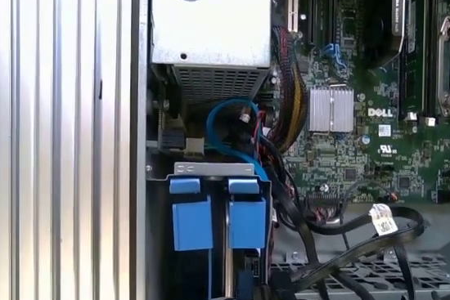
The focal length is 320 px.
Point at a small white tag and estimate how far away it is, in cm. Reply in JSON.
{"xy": [384, 222], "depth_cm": 20.7}
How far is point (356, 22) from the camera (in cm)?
31.9
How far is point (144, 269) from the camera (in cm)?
16.6
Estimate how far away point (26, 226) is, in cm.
32.1
